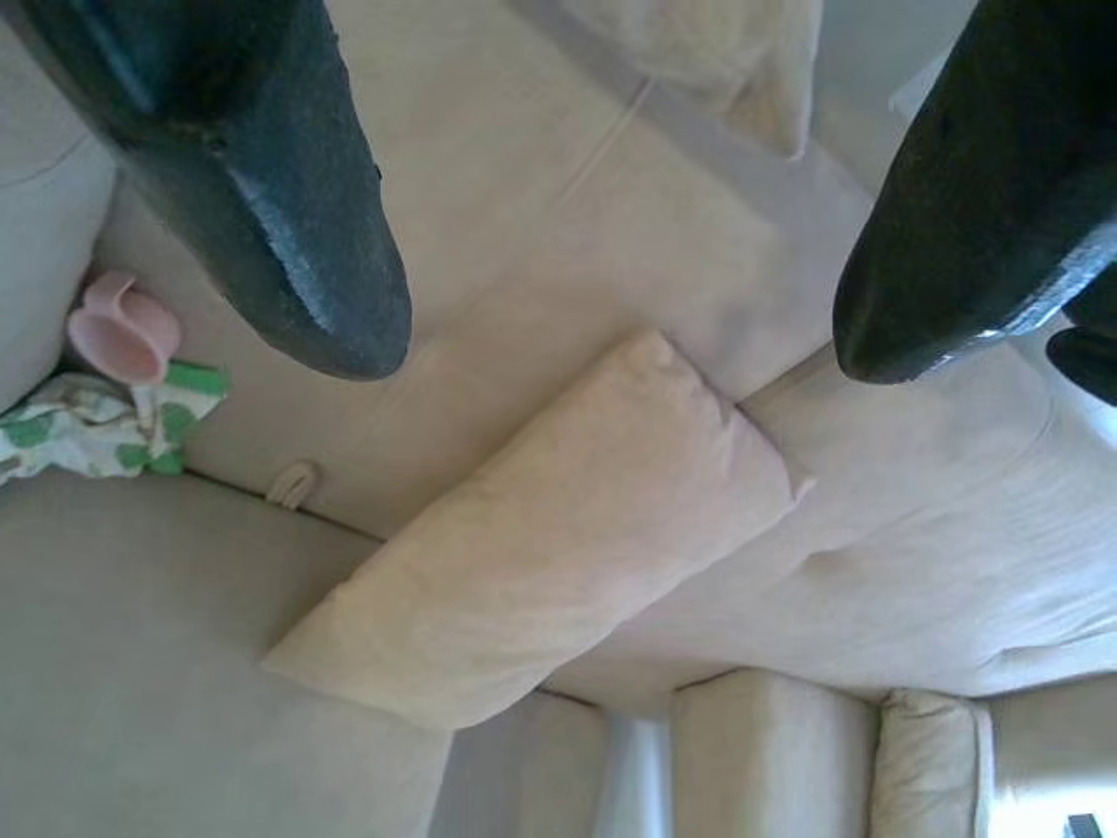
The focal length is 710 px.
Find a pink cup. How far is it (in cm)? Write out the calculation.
Position in the image: (123, 330)
Opposite edges: (85, 294), (164, 373)
Size in the image = √((164 - 85)² + (373 - 294)²) = 112 px
Real size ≈ 9.4 cm
Depth = focal length × real size / size in the image = 710 × 9.4 / 112 = 59.6 cm
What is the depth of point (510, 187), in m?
0.49
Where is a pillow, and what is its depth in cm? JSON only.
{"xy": [637, 480], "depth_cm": 62.5}
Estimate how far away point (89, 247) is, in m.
0.51
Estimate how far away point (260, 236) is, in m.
0.06
